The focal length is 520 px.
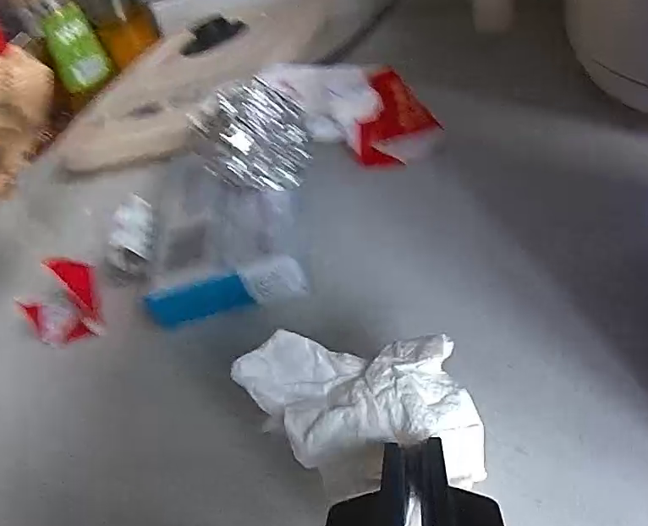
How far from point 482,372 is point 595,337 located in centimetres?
4.2

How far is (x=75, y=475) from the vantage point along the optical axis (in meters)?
0.179

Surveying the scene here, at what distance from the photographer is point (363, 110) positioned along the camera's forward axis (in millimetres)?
239

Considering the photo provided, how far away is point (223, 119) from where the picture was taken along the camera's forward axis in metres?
0.208

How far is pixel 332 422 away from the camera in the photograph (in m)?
0.126

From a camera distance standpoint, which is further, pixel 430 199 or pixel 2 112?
pixel 430 199

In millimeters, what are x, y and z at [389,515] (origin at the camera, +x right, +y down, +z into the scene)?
(11, 46, 86)

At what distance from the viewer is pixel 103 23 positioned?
42.3cm

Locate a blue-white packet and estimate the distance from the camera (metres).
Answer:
(226, 291), 0.202 metres

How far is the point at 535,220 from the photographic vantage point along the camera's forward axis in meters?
0.201

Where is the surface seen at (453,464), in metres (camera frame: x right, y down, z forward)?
(0.031, 0.049, 0.117)

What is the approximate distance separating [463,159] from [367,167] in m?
0.047

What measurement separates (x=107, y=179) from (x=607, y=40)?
31.5 centimetres

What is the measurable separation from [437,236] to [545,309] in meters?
0.056

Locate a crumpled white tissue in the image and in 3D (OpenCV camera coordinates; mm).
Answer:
[354, 390], at (8, 32, 130)

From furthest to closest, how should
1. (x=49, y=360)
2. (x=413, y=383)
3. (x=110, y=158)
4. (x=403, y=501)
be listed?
(x=110, y=158) → (x=49, y=360) → (x=413, y=383) → (x=403, y=501)

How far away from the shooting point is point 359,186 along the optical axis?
0.244 meters

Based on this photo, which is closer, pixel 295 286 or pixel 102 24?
pixel 295 286

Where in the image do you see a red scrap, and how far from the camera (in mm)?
[64, 302], 252 mm

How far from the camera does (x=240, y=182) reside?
0.214 metres
